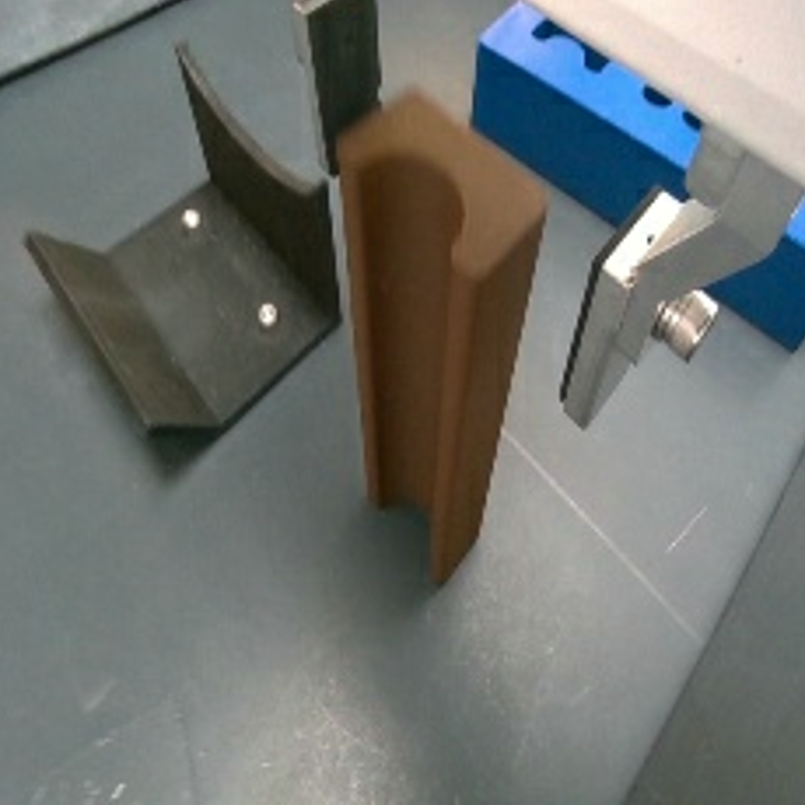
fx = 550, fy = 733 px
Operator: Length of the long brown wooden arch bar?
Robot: 5.8 inches.
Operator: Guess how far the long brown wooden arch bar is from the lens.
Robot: 5.6 inches.
